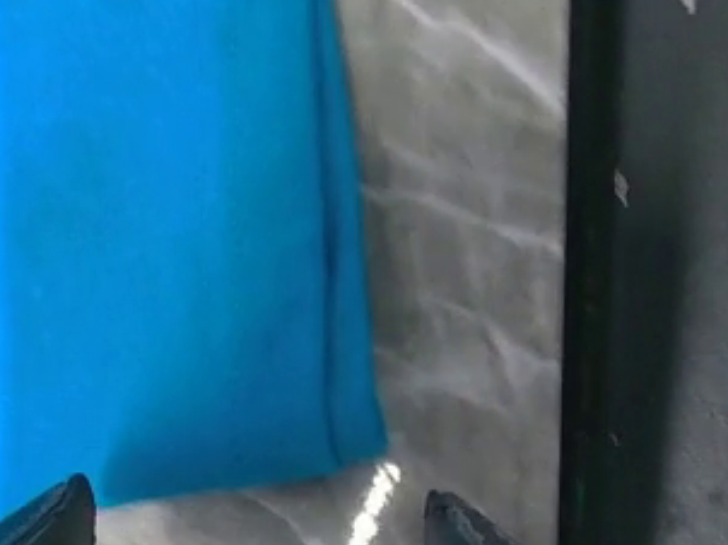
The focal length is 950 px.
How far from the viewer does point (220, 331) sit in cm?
15.8

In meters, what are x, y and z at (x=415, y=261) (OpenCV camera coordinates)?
(0.008, -0.001, 0.152)

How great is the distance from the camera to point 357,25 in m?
0.154

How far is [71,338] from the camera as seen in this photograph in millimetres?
164

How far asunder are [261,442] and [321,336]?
0.021 metres

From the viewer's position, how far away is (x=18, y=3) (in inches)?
6.47

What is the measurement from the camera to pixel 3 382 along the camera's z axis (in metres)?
0.168

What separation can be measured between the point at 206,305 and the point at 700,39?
8.5cm

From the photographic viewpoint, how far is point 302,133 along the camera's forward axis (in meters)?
0.155

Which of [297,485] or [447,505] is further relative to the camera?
[297,485]

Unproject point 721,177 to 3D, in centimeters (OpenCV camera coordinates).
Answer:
(5.1, -1.3, 14.2)

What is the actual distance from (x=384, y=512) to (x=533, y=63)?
0.242ft

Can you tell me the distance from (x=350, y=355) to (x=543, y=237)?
0.035 m

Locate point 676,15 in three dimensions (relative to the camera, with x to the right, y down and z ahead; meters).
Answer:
(0.044, -0.036, 0.143)

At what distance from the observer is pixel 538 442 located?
0.486ft

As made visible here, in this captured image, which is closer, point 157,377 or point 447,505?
point 447,505

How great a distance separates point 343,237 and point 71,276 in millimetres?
49

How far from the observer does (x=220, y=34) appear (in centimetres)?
15.7

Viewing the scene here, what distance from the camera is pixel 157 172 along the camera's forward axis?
16.0cm

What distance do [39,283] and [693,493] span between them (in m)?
0.114
